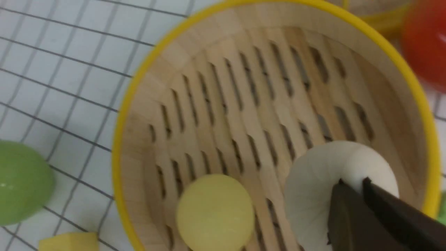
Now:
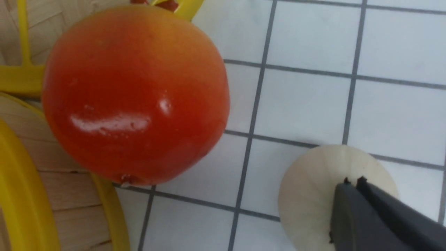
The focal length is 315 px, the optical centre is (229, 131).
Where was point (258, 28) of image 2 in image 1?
out of view
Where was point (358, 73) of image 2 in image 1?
out of view
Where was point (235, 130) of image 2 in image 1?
out of view
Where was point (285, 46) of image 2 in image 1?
out of view
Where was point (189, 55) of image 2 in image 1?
out of view
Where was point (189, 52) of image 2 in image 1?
out of view
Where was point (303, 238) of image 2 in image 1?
out of view
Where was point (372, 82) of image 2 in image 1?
out of view
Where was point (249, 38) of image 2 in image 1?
out of view
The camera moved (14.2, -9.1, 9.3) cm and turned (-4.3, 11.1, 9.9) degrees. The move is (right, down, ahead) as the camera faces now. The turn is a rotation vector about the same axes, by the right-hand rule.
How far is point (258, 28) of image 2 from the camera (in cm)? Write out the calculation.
In image 1: out of view, so can't triangulate
Estimated depth ~ 18.4 cm
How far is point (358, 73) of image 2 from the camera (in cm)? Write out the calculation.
In image 1: out of view, so can't triangulate
Estimated depth ~ 17.0 cm
